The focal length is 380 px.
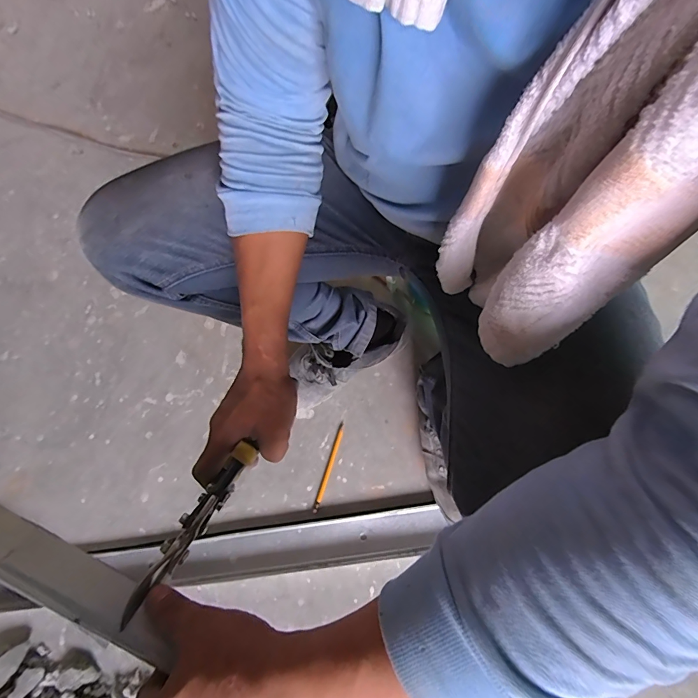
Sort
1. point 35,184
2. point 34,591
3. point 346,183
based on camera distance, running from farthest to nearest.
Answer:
point 35,184, point 346,183, point 34,591

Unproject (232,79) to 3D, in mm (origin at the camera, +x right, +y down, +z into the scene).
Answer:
(-96, -222, 312)

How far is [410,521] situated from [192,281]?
537 millimetres

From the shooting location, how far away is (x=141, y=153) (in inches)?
37.66

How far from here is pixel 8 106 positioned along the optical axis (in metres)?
1.021

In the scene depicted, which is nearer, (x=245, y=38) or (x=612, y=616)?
(x=612, y=616)

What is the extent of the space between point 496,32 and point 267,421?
0.312 m

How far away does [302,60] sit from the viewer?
287mm

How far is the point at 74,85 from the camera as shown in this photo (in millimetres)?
1018

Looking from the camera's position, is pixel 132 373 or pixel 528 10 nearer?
pixel 528 10

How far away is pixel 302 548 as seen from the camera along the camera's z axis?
67.6cm

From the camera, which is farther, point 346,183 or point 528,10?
point 346,183

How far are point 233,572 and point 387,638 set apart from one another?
58.3 centimetres

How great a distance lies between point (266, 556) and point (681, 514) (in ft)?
2.205

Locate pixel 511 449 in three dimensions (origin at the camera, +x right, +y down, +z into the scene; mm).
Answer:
(120, 74, 281)

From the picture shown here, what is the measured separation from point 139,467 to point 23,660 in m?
0.348

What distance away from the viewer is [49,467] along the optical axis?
2.459ft

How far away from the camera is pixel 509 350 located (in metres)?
0.262

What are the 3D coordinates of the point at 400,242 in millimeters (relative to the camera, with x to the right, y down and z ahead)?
(59, -121, 434)

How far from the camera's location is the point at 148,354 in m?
0.801

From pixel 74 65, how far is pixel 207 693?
1.453 m

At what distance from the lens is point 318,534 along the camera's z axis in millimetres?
680

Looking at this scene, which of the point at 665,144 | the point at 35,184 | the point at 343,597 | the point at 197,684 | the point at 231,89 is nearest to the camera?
the point at 665,144
